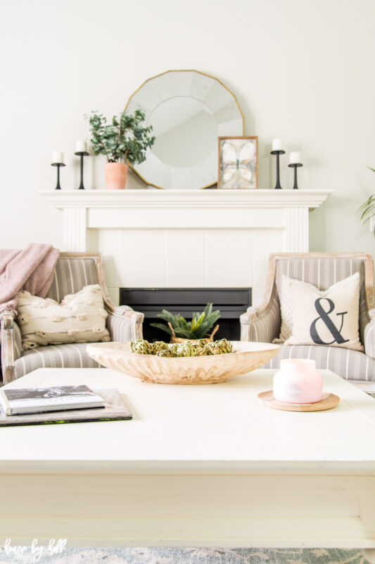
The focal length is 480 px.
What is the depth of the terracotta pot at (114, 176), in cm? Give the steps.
Endpoints: (116, 162), (116, 190)
Real size ~ 17.0 cm
Apparent size = 190 - 162 = 28 px
Depth = focal length * real size / apparent size = 480 * 17.0 / 28 = 291.4 cm
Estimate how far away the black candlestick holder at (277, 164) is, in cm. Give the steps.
Endpoints: (277, 150), (277, 189)
Real size ~ 24.5 cm
Apparent size = 189 - 150 = 39 px
Depth = focal length * real size / apparent size = 480 * 24.5 / 39 = 301.5 cm
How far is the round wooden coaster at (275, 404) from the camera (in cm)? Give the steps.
Endpoints: (257, 397), (339, 401)
Real size ~ 17.2 cm
Apparent size = sqrt((339 - 257)**2 + (401 - 397)**2) = 82 px
Depth = focal length * real size / apparent size = 480 * 17.2 / 82 = 100.7 cm
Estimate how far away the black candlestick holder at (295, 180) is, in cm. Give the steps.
Endpoints: (295, 162), (296, 189)
Real size ~ 16.6 cm
Apparent size = sqrt((296 - 295)**2 + (189 - 162)**2) = 27 px
Depth = focal length * real size / apparent size = 480 * 16.6 / 27 = 295.1 cm
